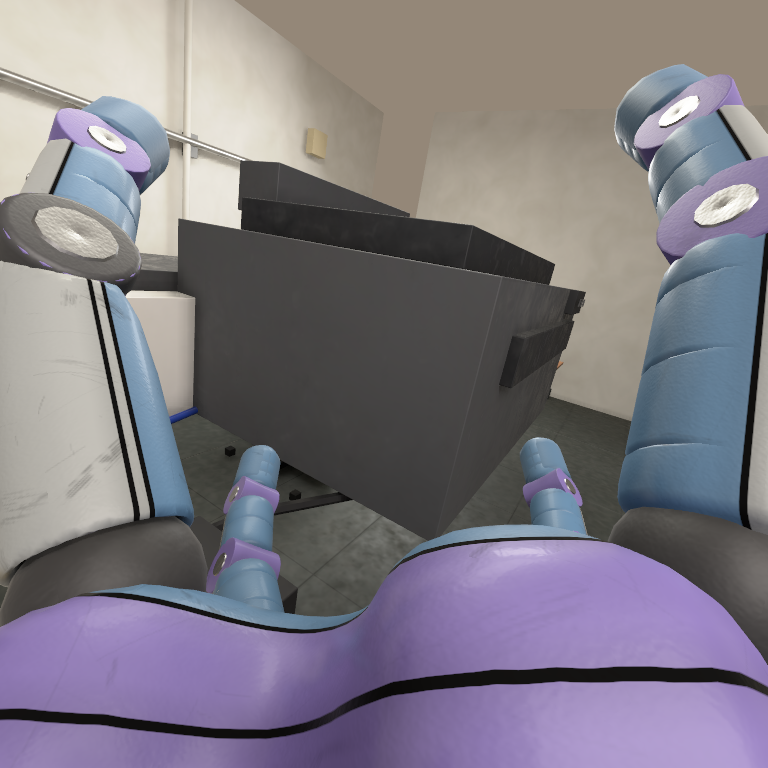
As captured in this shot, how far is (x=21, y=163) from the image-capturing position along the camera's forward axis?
90.93 inches

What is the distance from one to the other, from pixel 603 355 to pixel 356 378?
415.6cm

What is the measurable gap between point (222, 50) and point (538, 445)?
160.95 inches

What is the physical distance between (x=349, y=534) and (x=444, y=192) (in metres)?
4.191

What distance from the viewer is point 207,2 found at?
2.864 m

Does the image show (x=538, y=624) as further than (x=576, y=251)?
No

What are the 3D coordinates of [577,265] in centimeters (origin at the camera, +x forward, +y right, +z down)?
(402.5, 198.1, -121.3)

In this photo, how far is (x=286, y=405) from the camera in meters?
0.687

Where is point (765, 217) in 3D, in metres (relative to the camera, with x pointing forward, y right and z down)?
(0.062, 0.060, -0.026)

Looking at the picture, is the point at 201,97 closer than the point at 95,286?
No

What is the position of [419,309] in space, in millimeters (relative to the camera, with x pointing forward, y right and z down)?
(521, 47, -99)

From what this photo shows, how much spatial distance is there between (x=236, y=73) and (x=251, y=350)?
3.624m

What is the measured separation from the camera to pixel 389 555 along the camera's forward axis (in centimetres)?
162.8

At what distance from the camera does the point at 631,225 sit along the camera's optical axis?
146.91 inches

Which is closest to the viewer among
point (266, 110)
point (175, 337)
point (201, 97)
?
point (175, 337)

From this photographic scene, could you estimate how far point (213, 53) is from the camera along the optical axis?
300.2 cm

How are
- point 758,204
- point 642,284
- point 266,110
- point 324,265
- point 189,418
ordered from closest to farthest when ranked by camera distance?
point 758,204
point 324,265
point 189,418
point 266,110
point 642,284

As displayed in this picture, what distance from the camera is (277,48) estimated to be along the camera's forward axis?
3421 millimetres

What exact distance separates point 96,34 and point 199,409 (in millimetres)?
3040

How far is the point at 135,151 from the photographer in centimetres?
10.1

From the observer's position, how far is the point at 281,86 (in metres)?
3.563

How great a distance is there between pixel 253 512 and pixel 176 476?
0.129 meters

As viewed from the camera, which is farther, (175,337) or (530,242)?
(530,242)
